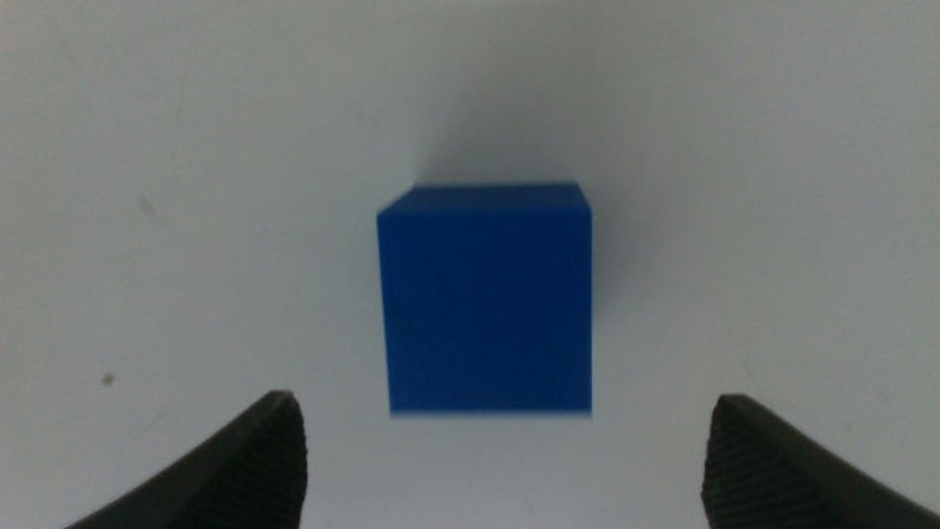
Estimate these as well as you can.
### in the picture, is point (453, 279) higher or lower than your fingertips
Higher.

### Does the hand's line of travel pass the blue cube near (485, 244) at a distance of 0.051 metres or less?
Yes.

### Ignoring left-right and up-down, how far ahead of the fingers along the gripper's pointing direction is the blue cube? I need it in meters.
0.04 metres.

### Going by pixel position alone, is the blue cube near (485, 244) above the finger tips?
Yes.

